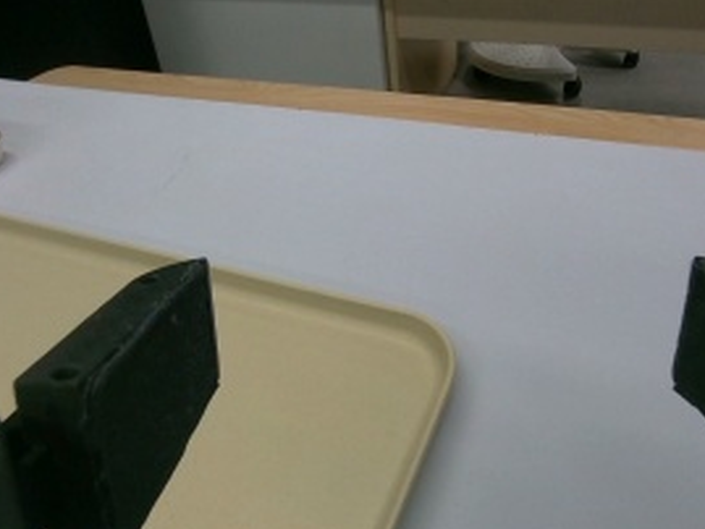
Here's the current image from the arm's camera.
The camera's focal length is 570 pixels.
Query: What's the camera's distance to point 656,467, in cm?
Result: 20.6 centimetres
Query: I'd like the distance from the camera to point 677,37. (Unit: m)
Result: 1.201 metres
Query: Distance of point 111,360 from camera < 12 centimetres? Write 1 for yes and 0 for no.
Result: 1
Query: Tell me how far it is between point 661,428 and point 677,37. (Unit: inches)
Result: 50.6 inches
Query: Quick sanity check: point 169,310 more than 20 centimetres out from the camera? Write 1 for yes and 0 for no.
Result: 0
